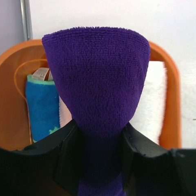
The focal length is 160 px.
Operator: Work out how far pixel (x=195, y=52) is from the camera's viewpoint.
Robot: 400 mm
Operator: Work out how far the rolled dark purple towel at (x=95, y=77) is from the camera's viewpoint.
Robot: 96 mm
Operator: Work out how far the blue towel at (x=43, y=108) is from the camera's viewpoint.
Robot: 303 mm
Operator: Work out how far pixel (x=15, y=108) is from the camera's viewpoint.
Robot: 283 mm
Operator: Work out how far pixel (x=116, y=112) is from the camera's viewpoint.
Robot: 103 mm
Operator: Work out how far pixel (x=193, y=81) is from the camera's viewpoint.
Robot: 403 mm
